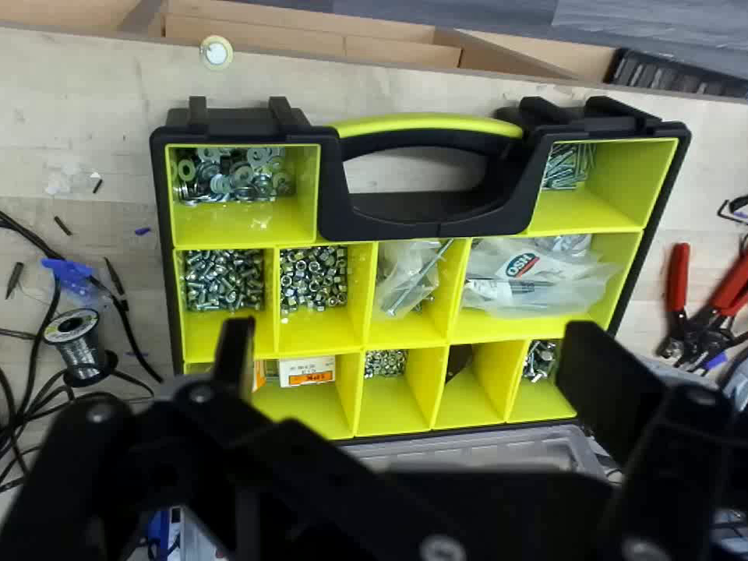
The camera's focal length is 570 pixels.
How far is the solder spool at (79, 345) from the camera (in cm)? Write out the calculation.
Actual size ≈ 7.5 cm
Opposite edges: (65, 311), (95, 382)
Size in the image = √((95 - 65)² + (382 - 311)²) = 77 px
Depth = focal length × actual size / size in the image = 570 × 7.5 / 77 = 55.5 cm
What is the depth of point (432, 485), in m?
0.093
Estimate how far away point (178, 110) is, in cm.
46.8
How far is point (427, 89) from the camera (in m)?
0.505
